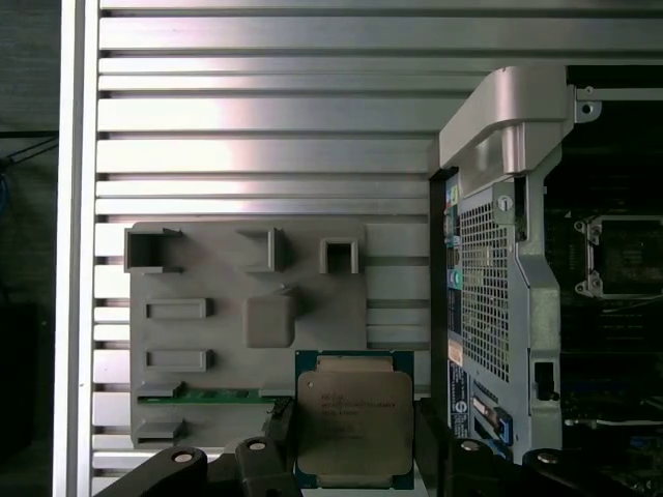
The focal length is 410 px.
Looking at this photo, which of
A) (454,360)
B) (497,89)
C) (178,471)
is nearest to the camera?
(178,471)

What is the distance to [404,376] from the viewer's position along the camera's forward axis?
153mm

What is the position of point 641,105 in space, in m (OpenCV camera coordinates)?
(0.172, -0.081, 0.224)

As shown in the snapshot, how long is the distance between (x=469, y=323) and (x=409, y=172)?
0.154 metres

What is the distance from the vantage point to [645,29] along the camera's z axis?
1.281ft

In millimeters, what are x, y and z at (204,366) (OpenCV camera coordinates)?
(-111, 101, 364)

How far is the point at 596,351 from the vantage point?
0.360 meters

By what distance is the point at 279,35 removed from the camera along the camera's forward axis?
1.285ft

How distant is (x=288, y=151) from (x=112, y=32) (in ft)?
0.684

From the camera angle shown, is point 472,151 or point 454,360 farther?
point 454,360

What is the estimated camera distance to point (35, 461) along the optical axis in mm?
1201

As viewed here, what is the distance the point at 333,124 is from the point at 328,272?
0.140 meters

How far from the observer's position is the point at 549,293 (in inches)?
8.38

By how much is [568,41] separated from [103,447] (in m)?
0.587

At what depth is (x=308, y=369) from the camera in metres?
0.167

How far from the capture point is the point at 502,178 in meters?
0.244

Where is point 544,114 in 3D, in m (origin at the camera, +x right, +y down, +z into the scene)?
(0.114, -0.073, 0.216)

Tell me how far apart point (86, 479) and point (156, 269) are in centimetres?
21.9

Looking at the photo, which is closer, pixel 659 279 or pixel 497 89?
pixel 497 89

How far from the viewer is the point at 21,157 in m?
1.136

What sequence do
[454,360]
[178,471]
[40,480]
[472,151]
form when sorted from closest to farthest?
[178,471] → [472,151] → [454,360] → [40,480]

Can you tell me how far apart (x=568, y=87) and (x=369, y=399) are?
19.4 cm

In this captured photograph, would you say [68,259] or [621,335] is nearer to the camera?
[621,335]
